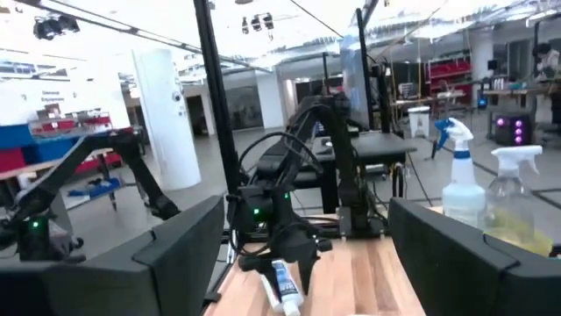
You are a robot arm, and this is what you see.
Distance of the spot at pixel (304, 111) from the lens? Use m.
0.63 m
I need to know: is the spot at pixel (92, 71) nearer the camera than the spot at pixel (480, 50) is? Answer yes or no.
yes
At what distance from the camera does the spot at pixel (541, 139) appear? Use m.
4.56 m
